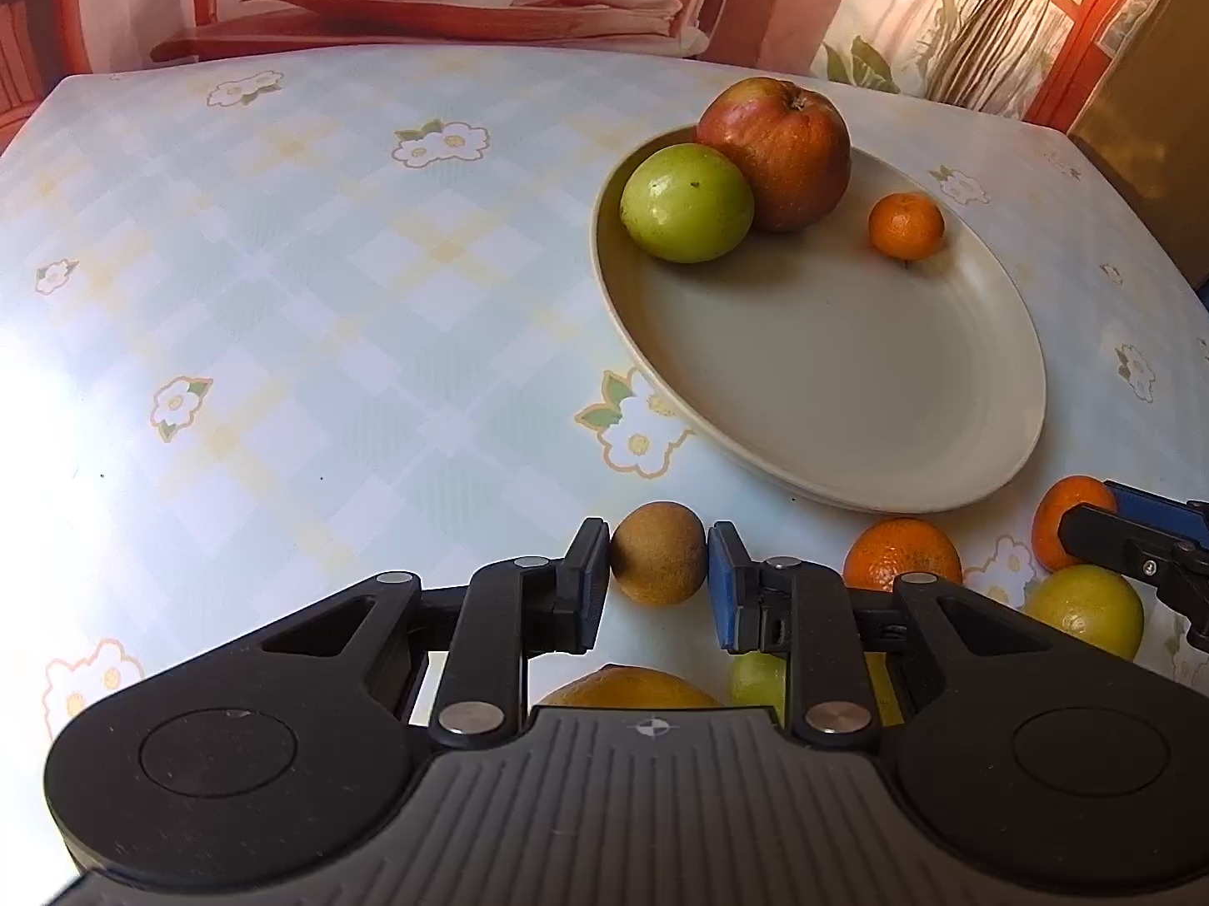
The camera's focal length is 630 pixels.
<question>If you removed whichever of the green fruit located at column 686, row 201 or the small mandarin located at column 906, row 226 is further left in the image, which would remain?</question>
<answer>The small mandarin.</answer>
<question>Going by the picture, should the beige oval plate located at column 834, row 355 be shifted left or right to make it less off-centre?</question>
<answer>Left.</answer>
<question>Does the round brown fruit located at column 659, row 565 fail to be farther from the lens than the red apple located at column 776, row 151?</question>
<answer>Yes.</answer>
